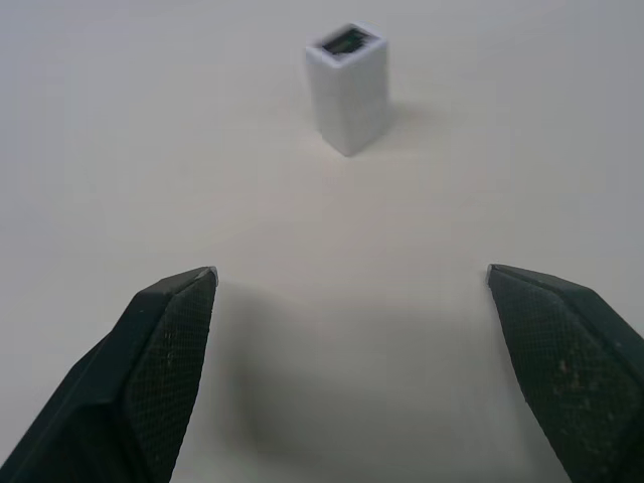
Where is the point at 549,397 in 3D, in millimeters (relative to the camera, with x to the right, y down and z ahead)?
(42, 29, 72)

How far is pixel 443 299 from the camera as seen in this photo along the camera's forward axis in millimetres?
102

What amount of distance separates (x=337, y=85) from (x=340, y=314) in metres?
0.06

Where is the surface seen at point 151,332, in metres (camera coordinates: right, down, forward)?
(-0.028, 0.015, 0.064)

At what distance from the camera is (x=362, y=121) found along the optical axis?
123mm

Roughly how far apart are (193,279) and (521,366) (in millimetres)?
72

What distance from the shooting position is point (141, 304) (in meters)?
0.07

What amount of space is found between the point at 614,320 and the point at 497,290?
3.0cm

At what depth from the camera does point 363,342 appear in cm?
9.8

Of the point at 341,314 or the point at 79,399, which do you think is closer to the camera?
the point at 79,399

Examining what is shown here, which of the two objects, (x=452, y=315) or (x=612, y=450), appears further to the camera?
(x=452, y=315)

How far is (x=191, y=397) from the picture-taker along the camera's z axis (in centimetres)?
7.9

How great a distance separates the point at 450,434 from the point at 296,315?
0.147ft

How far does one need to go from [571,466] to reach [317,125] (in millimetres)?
117

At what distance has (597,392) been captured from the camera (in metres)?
0.06

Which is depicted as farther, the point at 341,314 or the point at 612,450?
the point at 341,314

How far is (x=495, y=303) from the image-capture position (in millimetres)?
100

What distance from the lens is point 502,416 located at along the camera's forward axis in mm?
87

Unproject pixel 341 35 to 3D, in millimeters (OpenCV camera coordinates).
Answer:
(6, -59, 111)

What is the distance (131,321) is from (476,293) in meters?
0.08

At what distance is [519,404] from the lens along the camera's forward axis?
88 millimetres
